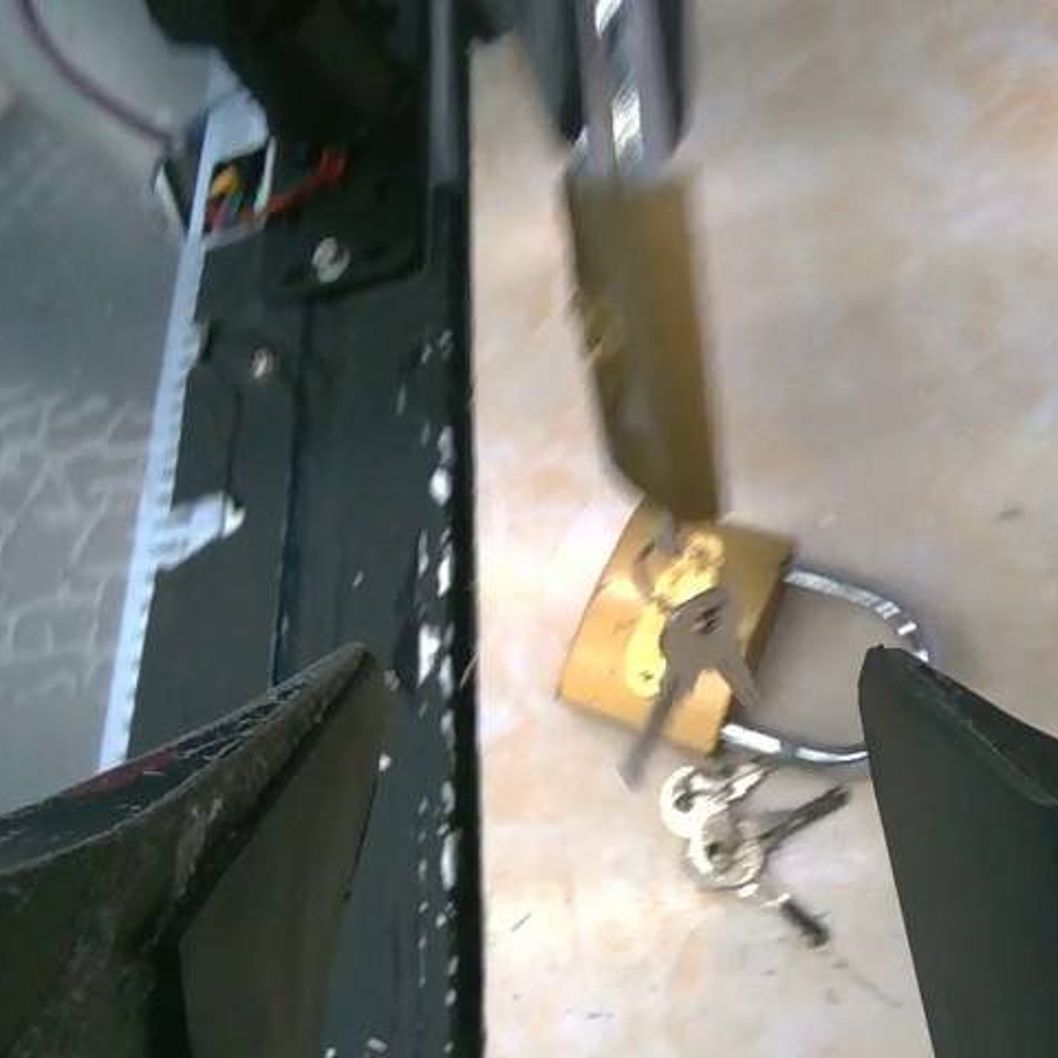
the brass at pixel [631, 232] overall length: 4.7 centimetres.
